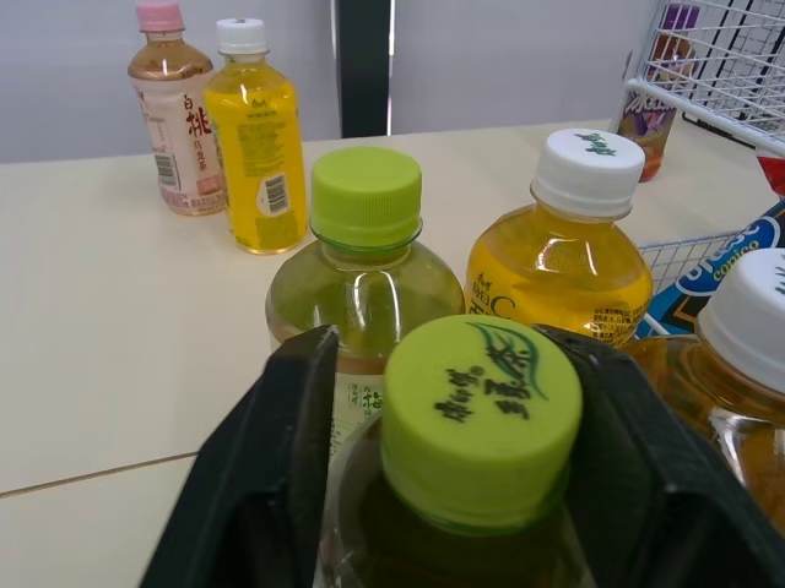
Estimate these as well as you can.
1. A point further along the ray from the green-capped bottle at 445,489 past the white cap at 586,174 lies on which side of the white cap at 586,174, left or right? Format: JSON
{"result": "right"}
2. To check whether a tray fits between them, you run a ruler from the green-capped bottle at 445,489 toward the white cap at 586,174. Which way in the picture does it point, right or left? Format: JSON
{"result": "right"}
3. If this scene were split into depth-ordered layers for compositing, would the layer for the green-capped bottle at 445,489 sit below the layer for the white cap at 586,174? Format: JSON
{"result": "no"}
